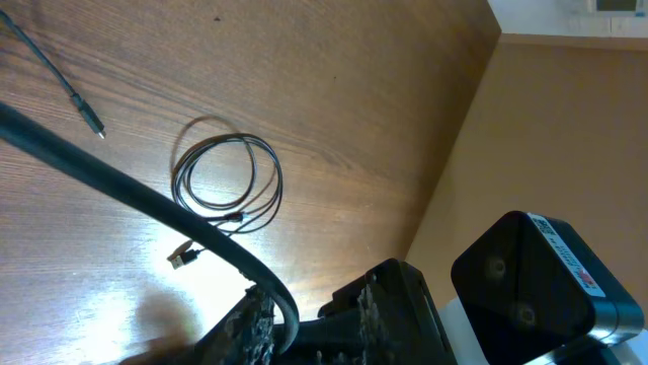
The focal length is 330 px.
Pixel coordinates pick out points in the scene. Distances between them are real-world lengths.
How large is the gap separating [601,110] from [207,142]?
2.511ft

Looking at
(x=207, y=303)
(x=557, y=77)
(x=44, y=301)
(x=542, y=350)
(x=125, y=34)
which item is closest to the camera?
(x=542, y=350)

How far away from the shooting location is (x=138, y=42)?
0.948 ft

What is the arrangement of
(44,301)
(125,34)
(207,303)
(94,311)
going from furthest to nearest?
(207,303) > (94,311) > (44,301) > (125,34)

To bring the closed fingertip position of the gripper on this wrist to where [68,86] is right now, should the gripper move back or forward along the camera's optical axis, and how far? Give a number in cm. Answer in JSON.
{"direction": "forward", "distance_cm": 17.1}

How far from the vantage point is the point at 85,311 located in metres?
0.342

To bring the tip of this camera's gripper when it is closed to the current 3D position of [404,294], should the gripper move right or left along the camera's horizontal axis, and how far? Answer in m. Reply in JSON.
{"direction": "right", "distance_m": 0.035}

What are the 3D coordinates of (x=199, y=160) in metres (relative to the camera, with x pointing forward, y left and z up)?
(0.371, 0.141, 0.025)

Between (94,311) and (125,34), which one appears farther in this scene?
(94,311)

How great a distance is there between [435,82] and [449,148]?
214 mm

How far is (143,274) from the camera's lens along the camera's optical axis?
0.373 m

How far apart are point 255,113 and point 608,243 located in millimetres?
698

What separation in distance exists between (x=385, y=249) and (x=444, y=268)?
0.542 feet

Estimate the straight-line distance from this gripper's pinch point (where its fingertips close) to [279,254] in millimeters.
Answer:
441

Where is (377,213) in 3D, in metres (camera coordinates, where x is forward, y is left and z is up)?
(0.686, -0.109, -0.063)

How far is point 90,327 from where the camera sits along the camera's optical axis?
1.158 ft

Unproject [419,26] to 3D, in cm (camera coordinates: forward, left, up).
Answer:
(56.1, -16.3, 26.8)

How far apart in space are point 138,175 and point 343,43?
1.022ft

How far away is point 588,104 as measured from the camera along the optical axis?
26.70 inches

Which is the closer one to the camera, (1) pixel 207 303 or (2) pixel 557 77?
(1) pixel 207 303

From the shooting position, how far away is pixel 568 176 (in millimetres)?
681

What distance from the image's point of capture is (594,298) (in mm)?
92

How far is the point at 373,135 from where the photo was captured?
0.580 meters

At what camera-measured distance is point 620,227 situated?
2.026 ft

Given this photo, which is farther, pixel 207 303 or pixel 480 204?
pixel 480 204

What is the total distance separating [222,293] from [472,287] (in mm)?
412

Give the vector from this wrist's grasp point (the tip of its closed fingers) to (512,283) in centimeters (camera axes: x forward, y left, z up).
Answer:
(1.9, -6.7, -0.1)
